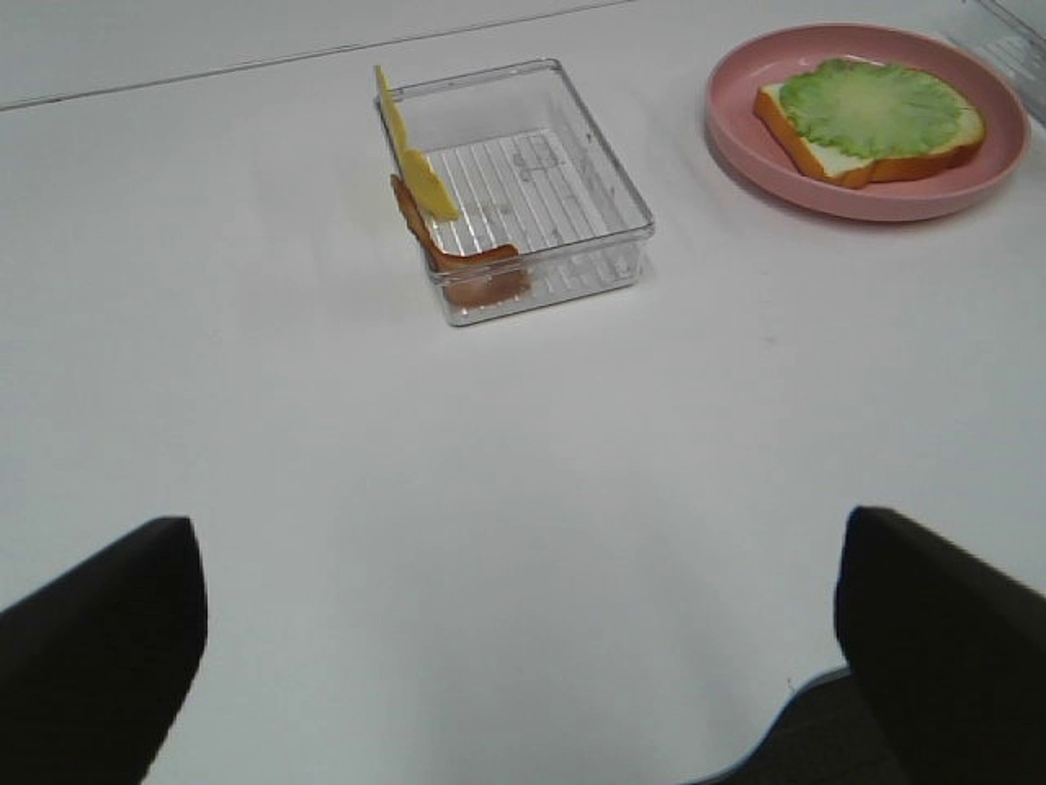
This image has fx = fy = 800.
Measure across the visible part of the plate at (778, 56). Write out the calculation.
True size ≈ 20.8 cm
Edges: (706, 122), (1027, 122)
Size in the image = 1027 - 706 = 321 px
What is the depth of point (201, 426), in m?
0.433
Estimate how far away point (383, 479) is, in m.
0.407
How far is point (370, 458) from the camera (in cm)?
41.6
